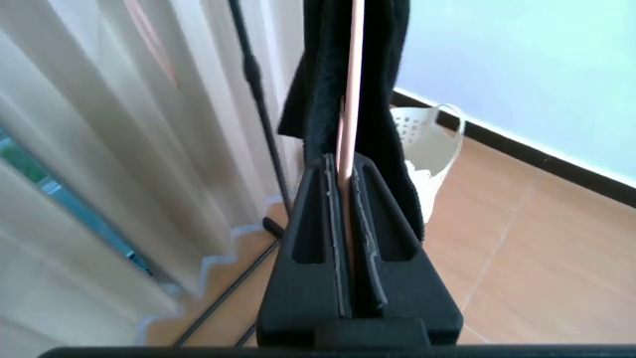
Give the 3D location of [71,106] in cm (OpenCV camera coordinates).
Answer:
(-50.7, -15.4, 67.8)

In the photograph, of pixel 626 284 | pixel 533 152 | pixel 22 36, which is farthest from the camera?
pixel 533 152

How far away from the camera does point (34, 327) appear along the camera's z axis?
0.793 metres

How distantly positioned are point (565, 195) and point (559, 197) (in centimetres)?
2.7

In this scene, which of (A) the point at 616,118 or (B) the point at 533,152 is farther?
(B) the point at 533,152

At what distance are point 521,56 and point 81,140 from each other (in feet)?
4.815

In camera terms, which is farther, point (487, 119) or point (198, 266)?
point (487, 119)

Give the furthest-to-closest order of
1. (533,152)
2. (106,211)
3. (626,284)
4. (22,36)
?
(533,152) → (626,284) → (106,211) → (22,36)

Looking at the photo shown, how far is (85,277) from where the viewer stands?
88.3 cm

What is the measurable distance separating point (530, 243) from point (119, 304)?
4.815ft

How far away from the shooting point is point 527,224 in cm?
128.9

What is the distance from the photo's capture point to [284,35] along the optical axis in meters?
0.996

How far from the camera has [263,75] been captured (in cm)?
101.4

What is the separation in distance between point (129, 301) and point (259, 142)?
2.216ft

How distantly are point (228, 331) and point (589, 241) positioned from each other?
1374mm

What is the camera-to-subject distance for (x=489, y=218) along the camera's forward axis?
1323 mm

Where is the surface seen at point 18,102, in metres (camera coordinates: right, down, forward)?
(-0.545, -0.144, 0.601)

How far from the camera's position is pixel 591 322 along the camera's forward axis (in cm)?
103.2

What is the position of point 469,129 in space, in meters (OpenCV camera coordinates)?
(0.773, -0.250, 1.599)

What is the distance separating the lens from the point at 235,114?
1.060 m

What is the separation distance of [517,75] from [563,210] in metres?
0.582

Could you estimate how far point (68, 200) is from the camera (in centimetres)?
75.2

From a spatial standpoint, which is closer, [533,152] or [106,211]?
[106,211]
